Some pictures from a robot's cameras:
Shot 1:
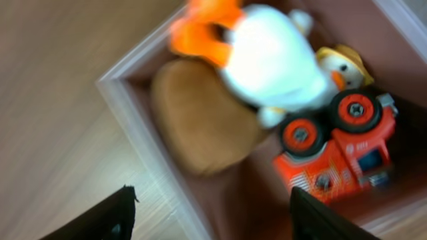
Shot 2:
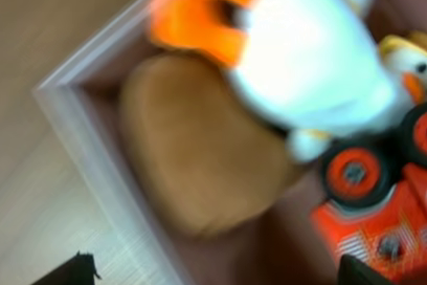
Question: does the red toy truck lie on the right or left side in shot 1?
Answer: right

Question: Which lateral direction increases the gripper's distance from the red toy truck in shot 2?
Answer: left

